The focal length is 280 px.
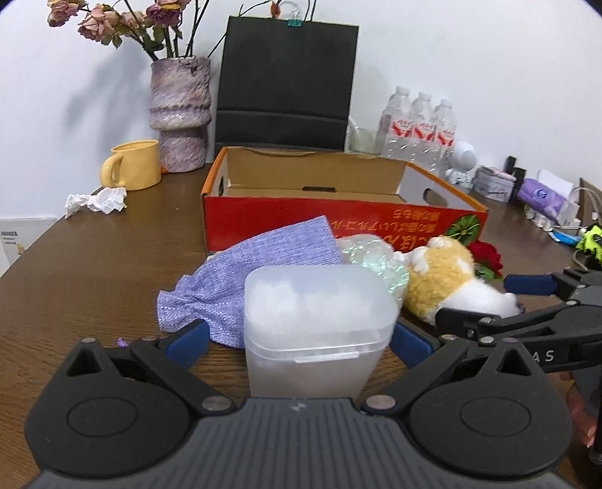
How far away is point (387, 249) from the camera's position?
202 mm

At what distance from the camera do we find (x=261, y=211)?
0.240 m

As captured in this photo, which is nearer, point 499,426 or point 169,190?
point 499,426

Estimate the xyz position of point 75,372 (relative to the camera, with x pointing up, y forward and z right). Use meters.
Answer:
(-0.039, 0.063, -0.073)

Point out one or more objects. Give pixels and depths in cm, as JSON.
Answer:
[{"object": "black paper bag", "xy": [285, 78], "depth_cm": 44.9}, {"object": "frosted plastic container", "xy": [316, 331], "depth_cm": 10.0}, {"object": "yellow mug", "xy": [134, 165], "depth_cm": 40.6}, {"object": "purple cloth", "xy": [251, 255], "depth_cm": 19.4}, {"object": "vase", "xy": [179, 112], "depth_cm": 44.9}]

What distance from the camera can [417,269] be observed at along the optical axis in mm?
207

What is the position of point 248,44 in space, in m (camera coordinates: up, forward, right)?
(0.384, 0.409, -0.094)

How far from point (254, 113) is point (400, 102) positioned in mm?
333

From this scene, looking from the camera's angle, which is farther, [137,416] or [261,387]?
[261,387]

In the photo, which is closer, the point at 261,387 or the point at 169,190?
the point at 261,387

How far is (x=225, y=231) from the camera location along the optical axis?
246 millimetres

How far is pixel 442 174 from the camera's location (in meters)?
0.648

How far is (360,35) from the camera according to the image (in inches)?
19.25

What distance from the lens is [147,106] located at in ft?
1.738

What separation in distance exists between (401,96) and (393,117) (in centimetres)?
6.0

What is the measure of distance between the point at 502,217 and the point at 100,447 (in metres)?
0.704

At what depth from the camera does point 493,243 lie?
0.386 m

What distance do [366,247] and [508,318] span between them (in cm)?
11.3
